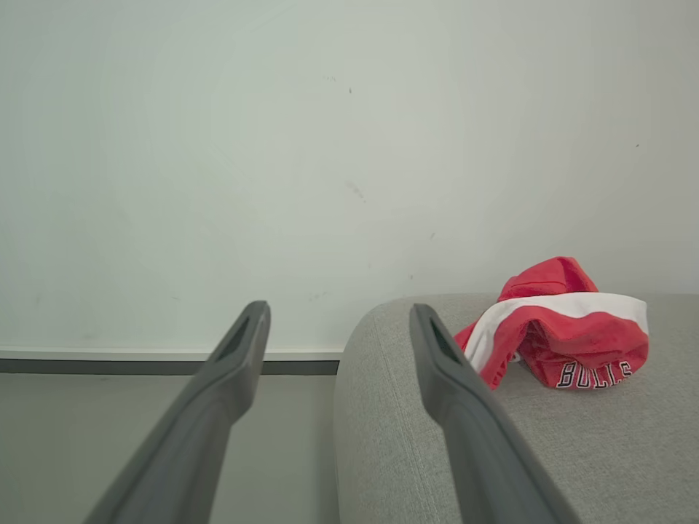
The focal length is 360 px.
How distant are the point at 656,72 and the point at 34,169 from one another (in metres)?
1.110

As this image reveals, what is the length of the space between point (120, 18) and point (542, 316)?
69.9cm

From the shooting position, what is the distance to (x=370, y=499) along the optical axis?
289mm

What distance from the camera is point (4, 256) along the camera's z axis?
659 mm

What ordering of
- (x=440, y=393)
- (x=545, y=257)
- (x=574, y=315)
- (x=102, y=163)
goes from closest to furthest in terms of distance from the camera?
(x=440, y=393) < (x=574, y=315) < (x=102, y=163) < (x=545, y=257)

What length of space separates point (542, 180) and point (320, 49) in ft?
1.530

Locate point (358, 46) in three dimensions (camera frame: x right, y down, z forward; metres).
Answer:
(0.014, -0.341, 0.590)

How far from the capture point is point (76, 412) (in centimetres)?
67.4

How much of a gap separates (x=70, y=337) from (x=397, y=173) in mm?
766

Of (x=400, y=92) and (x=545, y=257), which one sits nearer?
(x=400, y=92)

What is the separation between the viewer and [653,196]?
2.399 feet

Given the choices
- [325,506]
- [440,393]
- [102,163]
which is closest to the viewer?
[440,393]

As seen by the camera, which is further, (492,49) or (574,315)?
(492,49)

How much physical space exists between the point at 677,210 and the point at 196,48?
975 millimetres

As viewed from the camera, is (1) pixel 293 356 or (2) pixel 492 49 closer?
(2) pixel 492 49

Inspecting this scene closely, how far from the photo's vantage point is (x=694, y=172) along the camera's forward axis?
71.9 centimetres

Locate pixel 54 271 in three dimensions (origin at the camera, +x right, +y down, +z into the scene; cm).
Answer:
(-58.2, 1.8, 68.2)

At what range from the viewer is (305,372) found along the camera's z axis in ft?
2.705

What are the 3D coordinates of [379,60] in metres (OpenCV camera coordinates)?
(0.048, -0.325, 0.601)

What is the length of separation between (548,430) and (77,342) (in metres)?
0.888

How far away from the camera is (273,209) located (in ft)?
2.220

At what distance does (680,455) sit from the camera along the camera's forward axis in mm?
240

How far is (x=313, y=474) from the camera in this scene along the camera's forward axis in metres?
0.593
